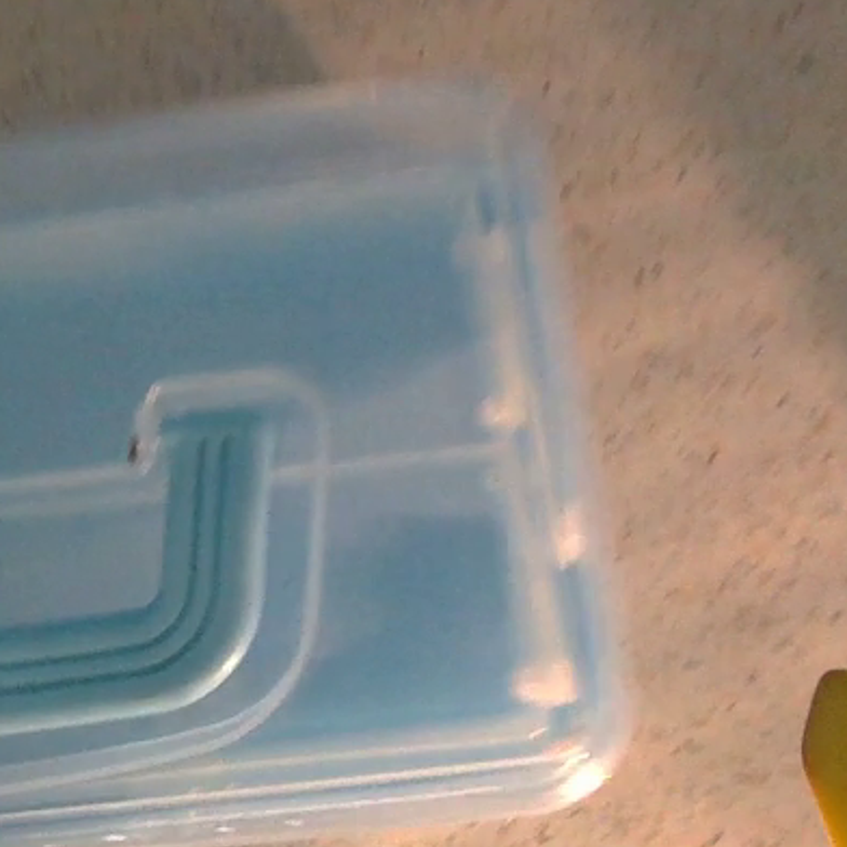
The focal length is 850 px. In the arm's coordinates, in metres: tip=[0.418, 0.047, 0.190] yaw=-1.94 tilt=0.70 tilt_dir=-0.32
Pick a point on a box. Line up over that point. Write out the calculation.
Box: at (3, 310)
Spot straight below the gripper: (405, 647)
Error right in the image ≈ -0.138 m
Error up in the image ≈ 0.114 m
Image right, in the arm's axes = (cos(yaw), sin(yaw)) = (cos(-1.94), sin(-1.94)) = (-0.361, -0.933)
Image up, in the arm's axes = (-sin(yaw), cos(yaw)) = (0.933, -0.361)
Move = error right × image right + error up × image up = -0.138 × (-0.361, -0.933) + 0.114 × (0.933, -0.361) = (0.156, 0.088) m
New position = tip + move = (0.418, 0.047) + (0.156, 0.088) = (0.574, 0.135) m
Distance to move = √(0.156² + 0.088²) = 0.179 m
Lined up to begin with (within 0.02 m)? 0.179 ≥ 0.02, so no
